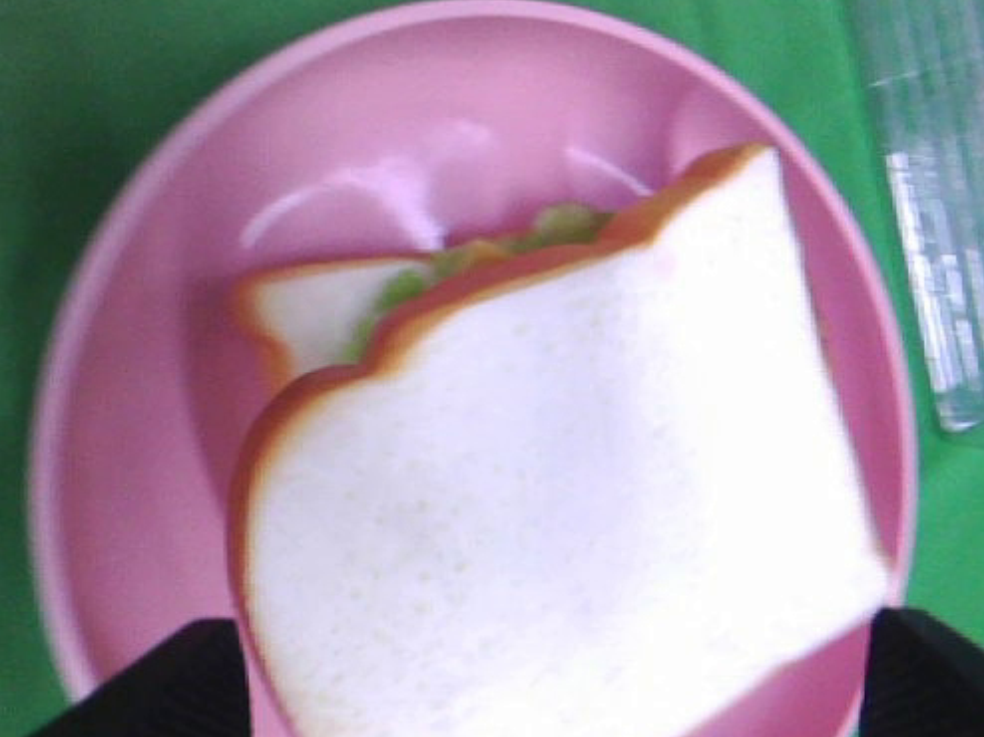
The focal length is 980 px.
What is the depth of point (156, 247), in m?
0.181
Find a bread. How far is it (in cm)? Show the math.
Position in the image: (538, 532)
Opposite edges: (270, 677), (823, 365)
Size in pixels = √((823 - 270)² + (677 - 365)²) = 635 px
Physical size ≈ 12.2 cm
Distance from the camera = focal length × physical size / size in pixels = 980 × 12.2 / 635 = 18.8 cm
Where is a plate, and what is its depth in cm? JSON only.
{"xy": [419, 124], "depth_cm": 21.1}
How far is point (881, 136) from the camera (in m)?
0.293
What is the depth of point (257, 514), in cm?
15.6
